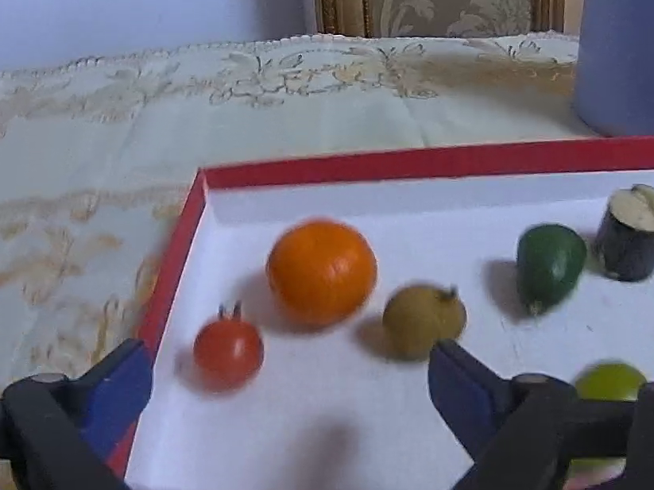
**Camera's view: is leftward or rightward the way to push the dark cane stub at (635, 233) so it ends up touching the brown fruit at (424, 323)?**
leftward

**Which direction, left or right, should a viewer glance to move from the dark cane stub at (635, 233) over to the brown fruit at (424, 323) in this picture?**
left

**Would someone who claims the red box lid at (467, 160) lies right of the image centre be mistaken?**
no

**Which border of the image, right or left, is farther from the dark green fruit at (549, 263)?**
left

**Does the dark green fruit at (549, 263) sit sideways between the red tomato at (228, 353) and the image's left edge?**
no

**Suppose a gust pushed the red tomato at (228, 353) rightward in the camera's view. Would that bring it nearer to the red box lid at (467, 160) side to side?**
yes

